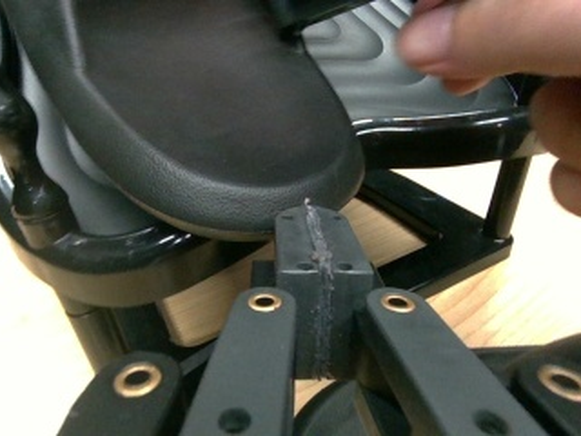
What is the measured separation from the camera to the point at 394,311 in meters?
0.07

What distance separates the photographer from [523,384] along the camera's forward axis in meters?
0.06

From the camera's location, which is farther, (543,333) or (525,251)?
(525,251)

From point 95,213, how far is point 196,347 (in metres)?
0.10

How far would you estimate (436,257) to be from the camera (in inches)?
10.38

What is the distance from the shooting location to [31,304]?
25.4 cm

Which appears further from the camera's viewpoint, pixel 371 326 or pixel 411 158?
pixel 411 158

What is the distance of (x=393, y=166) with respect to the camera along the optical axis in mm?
187

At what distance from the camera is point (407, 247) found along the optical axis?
11.40 inches

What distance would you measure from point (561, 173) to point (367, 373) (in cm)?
9.4

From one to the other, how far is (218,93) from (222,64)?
0.02 meters

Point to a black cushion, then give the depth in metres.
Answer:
[193,109], 0.145 metres

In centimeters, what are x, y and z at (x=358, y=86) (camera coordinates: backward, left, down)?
(-21.7, -3.7, -7.2)

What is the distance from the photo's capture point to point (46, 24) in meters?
0.13

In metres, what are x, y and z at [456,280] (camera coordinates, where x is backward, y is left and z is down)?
(-0.257, -0.106, 0.040)

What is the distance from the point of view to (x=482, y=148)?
0.621ft

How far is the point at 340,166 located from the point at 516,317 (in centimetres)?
15.9

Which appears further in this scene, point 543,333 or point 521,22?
point 543,333
